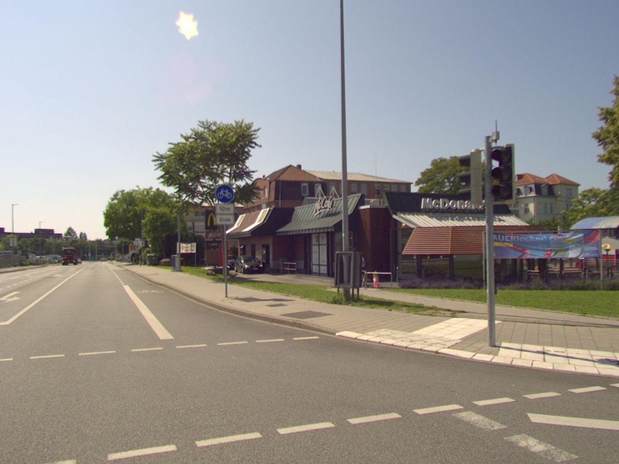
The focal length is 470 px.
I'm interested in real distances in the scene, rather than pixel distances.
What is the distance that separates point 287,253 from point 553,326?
3154cm

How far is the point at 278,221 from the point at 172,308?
26925 millimetres

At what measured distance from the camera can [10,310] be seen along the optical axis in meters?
12.0

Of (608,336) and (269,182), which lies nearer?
(608,336)

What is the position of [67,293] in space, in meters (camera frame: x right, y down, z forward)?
(-9.47, 2.32, 17.96)

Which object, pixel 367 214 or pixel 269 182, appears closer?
pixel 367 214

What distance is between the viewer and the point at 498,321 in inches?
360

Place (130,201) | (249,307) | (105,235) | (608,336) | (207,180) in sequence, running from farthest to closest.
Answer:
(105,235)
(130,201)
(207,180)
(249,307)
(608,336)

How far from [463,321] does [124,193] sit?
232 feet

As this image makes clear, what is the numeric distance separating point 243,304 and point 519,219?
81.1 feet

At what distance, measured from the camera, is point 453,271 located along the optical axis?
84.6 ft

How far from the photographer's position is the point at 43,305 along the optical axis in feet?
43.7

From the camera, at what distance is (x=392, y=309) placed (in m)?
10.8

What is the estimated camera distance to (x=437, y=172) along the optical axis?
69671 millimetres

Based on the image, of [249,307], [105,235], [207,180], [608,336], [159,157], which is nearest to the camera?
[608,336]

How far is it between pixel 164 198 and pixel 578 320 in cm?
6801

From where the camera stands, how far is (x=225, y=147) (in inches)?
961

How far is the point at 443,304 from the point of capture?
12214 mm

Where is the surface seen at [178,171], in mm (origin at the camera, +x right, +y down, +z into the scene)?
(-6734, -3041, 24003)

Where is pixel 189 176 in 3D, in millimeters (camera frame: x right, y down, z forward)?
(-6584, -2969, 25531)

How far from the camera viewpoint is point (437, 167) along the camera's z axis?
6943 centimetres

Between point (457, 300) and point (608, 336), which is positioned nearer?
point (608, 336)

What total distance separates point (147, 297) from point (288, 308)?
7.13 m
